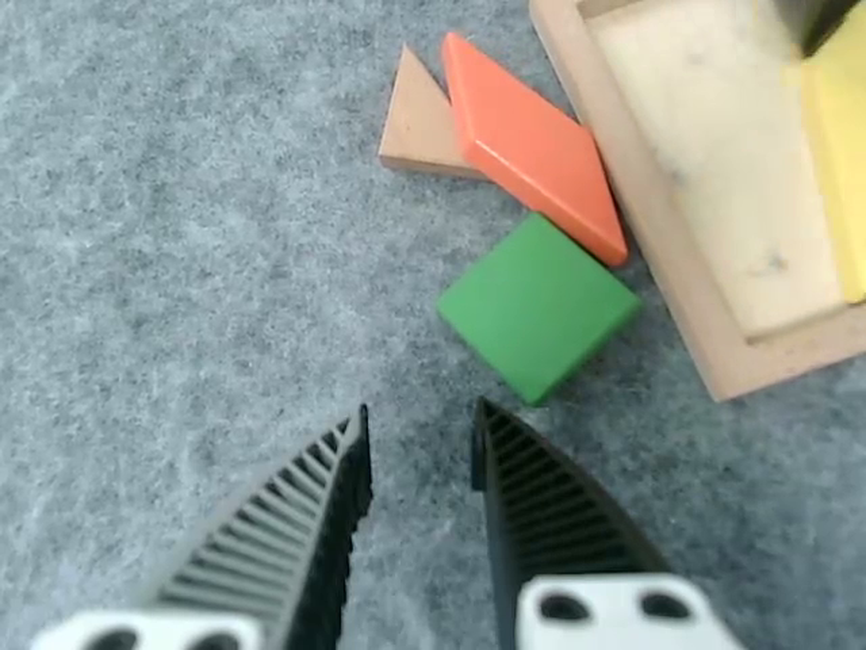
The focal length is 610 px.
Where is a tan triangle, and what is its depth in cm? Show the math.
Pixel: (417, 125)
Edge pixels: (380, 140), (450, 108)
Size in the image = √((450 - 380)² + (140 - 108)²) = 77 px
Real size ≈ 2.0 cm
Depth = focal length × real size / size in the image = 610 × 2.0 / 77 = 15.8 cm
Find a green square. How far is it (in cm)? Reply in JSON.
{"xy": [540, 306], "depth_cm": 13.6}
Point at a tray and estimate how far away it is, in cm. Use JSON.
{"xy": [643, 218], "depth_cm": 14.2}
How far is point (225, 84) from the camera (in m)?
0.177
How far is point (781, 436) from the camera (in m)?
0.137
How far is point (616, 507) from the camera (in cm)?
9.4
